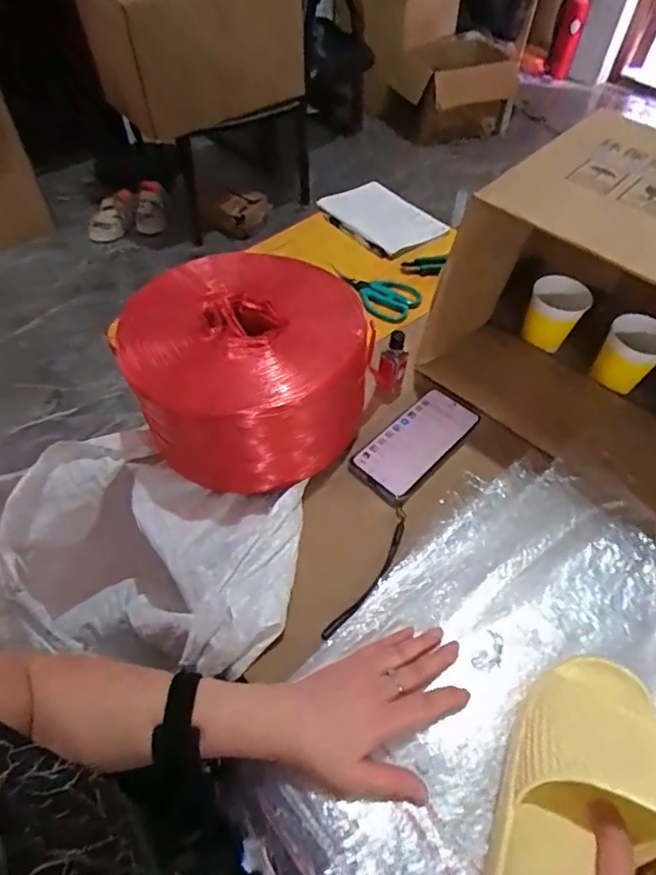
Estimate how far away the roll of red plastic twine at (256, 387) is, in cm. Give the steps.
Edges: (109, 343), (373, 343)
Real size across the line of sight ~ 29.8 cm
Apparent size = 373 - 109 = 264 px
Focal length ~ 520 px
Distance from the camera = focal length * real size / apparent size = 520 * 29.8 / 264 = 58.7 cm
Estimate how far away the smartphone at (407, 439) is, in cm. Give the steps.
Edges: (455, 400), (371, 486)
Real size across the line of sight ~ 14.1 cm
Apparent size = sqrt((455 - 371)**2 + (486 - 400)**2) = 120 px
Distance from the camera = focal length * real size / apparent size = 520 * 14.1 / 120 = 61.1 cm
